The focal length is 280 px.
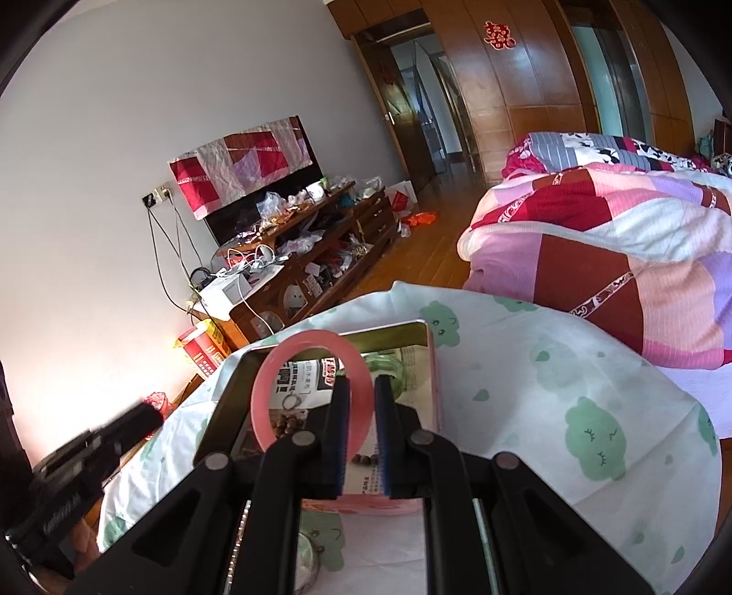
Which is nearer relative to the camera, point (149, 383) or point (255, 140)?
point (149, 383)

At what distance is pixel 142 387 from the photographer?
1114 mm

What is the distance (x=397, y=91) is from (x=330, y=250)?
2.56 metres

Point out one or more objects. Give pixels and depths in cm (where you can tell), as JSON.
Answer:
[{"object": "quilted bed", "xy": [617, 256]}, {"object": "pink bangle", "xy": [274, 375]}, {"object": "green bangle", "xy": [389, 366]}, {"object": "pink tin box", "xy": [427, 366]}, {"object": "cluttered wooden TV cabinet", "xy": [301, 274], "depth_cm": 138.2}]

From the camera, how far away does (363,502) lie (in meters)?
0.14

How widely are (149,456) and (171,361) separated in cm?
123.6

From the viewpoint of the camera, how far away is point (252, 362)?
0.964 ft

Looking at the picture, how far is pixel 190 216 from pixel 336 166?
1245 mm

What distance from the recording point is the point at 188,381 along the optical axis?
132.3 cm

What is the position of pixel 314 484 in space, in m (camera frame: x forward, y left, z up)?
(0.066, 0.012, -0.047)

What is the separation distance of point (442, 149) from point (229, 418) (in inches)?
172.88

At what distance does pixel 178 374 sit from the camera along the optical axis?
1276mm

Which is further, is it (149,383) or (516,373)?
(149,383)

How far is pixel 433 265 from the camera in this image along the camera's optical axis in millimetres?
1588

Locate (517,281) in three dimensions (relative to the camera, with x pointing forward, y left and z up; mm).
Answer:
(378, -244, 46)

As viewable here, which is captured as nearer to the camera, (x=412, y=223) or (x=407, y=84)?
(x=412, y=223)

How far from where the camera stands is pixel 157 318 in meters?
1.18

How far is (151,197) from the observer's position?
106.2 cm
